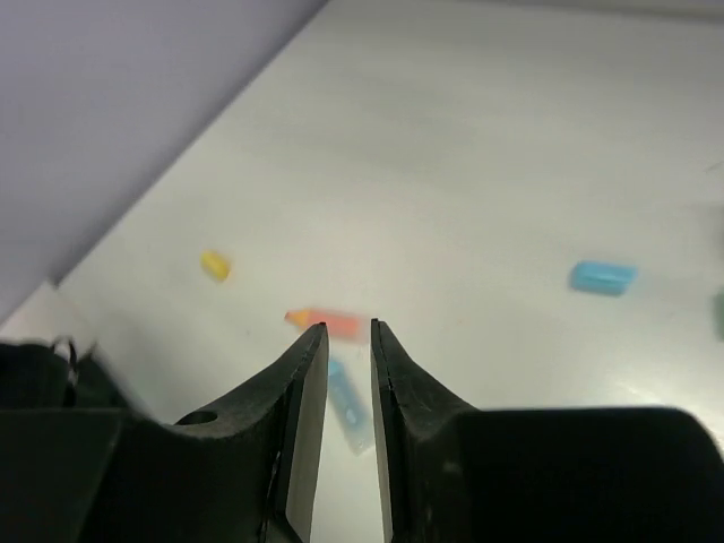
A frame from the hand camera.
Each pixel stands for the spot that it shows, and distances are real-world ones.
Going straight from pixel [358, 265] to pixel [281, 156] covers 24.0 cm.
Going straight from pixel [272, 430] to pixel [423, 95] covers 60.1 cm.
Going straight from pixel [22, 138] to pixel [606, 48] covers 74.1 cm.
